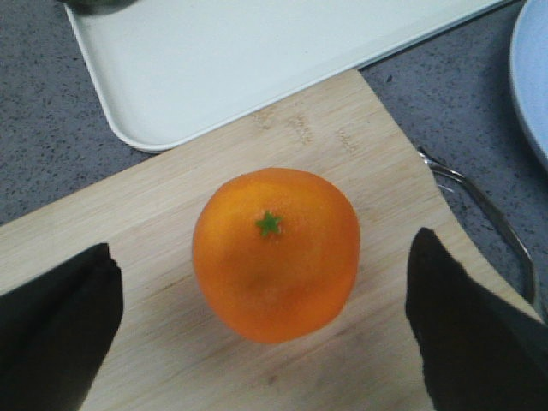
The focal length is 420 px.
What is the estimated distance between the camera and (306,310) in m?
0.16

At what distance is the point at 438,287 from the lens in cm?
9.0

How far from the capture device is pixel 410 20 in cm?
28.8

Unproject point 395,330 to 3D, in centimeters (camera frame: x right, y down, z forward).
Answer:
(5.6, 6.8, 19.8)

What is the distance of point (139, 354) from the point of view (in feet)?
0.66

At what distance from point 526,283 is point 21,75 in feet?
1.10

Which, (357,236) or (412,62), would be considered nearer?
(357,236)

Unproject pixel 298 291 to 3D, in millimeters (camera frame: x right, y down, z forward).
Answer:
(9, 40, 158)

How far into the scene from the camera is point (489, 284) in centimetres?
20.2

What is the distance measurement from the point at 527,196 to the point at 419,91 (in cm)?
8.8

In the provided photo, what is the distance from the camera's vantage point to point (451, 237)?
21.3cm

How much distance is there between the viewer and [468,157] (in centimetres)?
24.8

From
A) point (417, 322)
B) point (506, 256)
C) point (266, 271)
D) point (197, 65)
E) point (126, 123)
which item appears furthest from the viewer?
point (197, 65)

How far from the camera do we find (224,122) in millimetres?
247

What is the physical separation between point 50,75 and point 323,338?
24.7 centimetres

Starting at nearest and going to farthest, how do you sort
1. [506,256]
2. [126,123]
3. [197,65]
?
[506,256] → [126,123] → [197,65]

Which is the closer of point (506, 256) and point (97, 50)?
point (506, 256)

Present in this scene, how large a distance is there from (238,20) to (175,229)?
0.526ft

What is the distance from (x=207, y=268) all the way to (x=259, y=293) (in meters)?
0.03

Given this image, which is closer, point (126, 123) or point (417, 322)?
point (417, 322)

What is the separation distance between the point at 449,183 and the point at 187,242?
0.15 meters

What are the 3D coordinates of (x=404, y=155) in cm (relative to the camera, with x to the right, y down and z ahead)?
(7.2, -1.7, 23.3)

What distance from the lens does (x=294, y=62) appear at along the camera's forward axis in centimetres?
27.7
